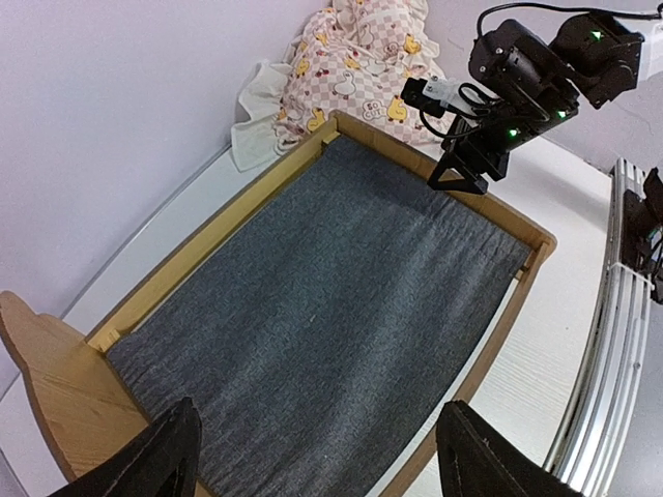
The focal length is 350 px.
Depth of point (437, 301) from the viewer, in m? 0.393
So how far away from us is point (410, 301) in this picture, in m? 0.398
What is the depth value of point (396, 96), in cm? 57.7
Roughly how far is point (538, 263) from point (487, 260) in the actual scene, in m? 0.067
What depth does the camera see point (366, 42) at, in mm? 643
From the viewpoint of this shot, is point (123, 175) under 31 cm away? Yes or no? No
